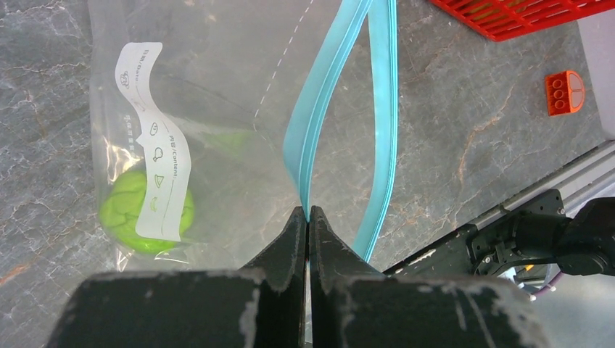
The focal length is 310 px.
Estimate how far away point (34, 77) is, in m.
0.26
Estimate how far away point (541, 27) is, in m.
0.38
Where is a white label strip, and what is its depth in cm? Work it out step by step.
Pixel: (156, 141)
Endpoints: (143, 43), (168, 241)
Apparent size = √((168 − 143)² + (241 − 43)²) = 200 px
Actual size ≈ 18.8 cm
Distance from the camera = focal length × actual size / apparent size = 310 × 18.8 / 200 = 29.1 cm
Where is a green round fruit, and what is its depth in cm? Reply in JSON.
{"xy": [130, 214], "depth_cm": 28.1}
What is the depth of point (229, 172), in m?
0.32
